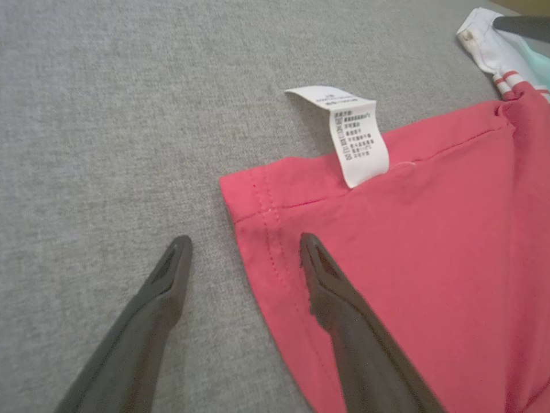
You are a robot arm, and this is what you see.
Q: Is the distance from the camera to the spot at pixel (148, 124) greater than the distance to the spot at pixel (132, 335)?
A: Yes
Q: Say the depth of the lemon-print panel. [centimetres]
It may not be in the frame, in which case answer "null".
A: null
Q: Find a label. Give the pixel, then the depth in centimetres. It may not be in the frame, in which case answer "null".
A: (361, 137), 12.5 cm
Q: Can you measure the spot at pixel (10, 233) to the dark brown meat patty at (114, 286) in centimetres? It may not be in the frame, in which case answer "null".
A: null
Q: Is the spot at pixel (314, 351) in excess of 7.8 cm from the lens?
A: Yes
